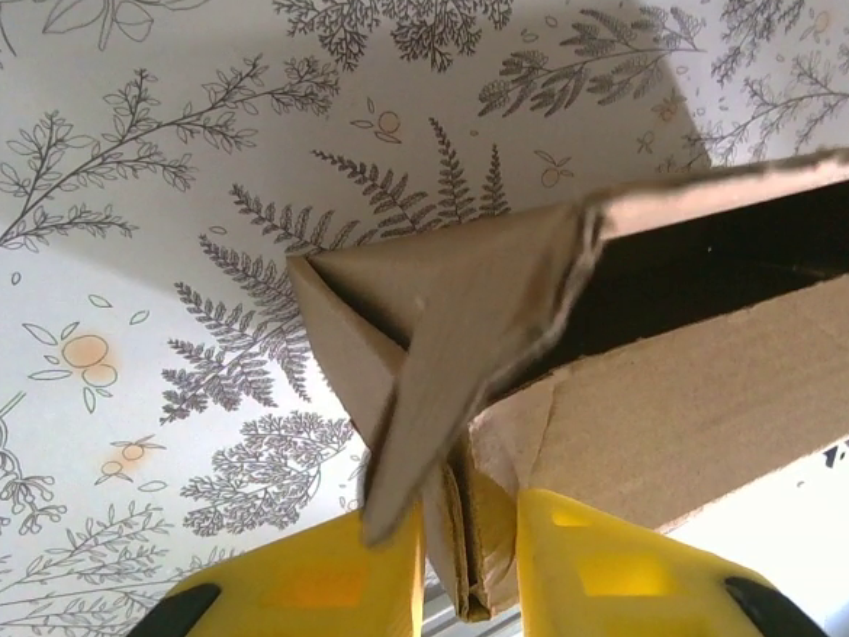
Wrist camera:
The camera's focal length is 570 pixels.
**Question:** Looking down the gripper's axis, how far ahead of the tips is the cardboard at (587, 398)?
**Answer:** around 1.0 inches

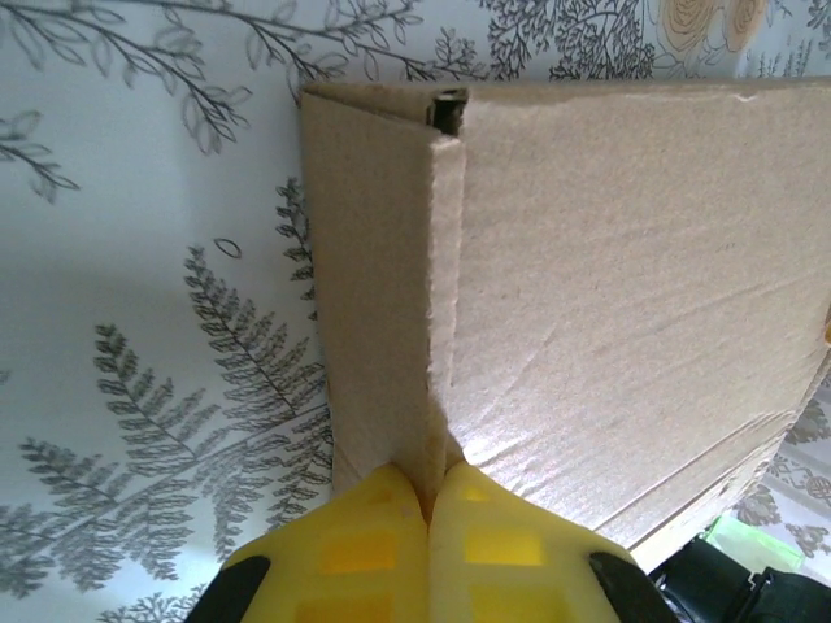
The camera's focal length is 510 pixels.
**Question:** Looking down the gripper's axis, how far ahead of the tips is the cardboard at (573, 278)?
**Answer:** around 0.8 inches

